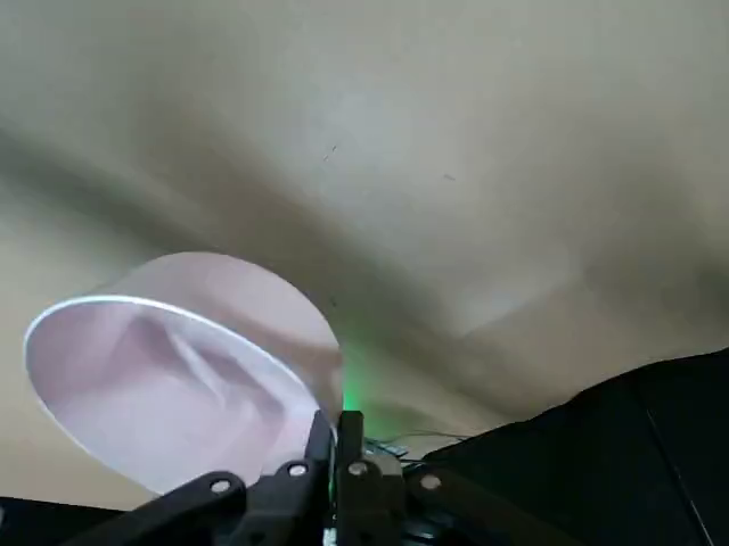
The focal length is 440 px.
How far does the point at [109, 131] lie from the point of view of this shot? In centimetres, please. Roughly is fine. It's about 34 cm away.
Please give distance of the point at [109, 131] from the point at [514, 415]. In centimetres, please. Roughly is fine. Approximately 77 cm.
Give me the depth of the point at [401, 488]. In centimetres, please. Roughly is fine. About 10 cm from the camera.
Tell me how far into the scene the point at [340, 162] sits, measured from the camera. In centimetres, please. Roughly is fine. Roughly 38 cm from the viewpoint.
